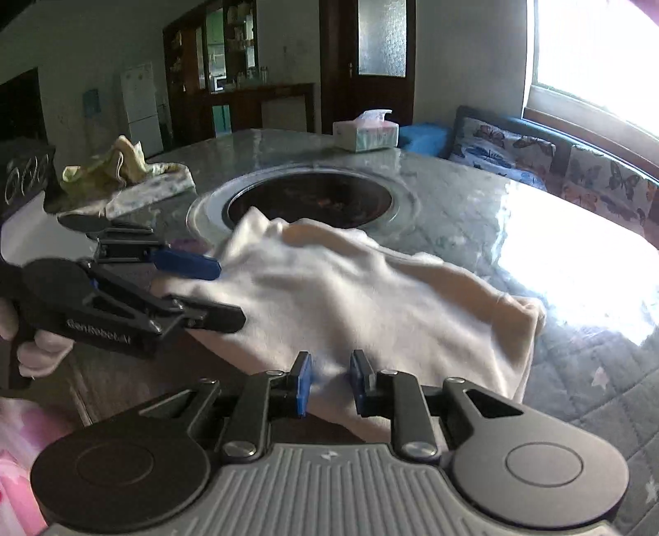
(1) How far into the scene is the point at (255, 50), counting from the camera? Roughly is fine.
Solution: 2.4 m
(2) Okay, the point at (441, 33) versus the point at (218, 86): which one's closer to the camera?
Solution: the point at (441, 33)
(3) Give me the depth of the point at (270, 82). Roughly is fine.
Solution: 2.4 m
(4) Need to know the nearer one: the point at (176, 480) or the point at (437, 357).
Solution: the point at (176, 480)
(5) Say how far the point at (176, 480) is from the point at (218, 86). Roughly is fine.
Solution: 4.7 m
